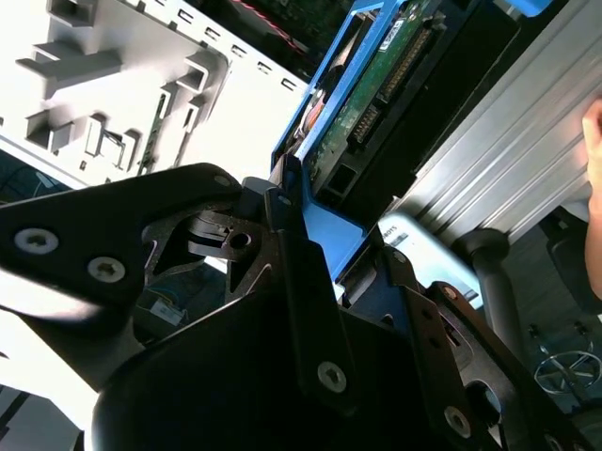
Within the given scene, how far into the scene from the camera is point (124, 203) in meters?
0.084

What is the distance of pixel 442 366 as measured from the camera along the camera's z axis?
8.4 centimetres

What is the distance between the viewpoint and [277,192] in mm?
120

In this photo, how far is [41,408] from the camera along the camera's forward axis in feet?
3.161

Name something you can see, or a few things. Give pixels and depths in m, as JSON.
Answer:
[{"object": "green circuit board", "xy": [376, 89], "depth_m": 0.125}, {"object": "connector", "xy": [362, 116], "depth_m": 0.128}]

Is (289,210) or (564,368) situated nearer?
(289,210)

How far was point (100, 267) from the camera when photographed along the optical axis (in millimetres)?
68

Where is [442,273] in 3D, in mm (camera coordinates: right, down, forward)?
(206, 73, 537)

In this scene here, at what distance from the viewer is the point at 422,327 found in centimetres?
9.3

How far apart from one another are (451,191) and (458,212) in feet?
0.126

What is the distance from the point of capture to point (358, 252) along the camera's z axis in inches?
5.44

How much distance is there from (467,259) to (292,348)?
1.730ft

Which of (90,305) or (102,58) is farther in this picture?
(102,58)

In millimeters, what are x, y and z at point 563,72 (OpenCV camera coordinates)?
(300, -172, 419)

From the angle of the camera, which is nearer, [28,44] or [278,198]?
[278,198]

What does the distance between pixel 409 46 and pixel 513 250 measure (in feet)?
5.185

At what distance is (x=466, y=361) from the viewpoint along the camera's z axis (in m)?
0.109

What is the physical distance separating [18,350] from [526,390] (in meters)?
0.115
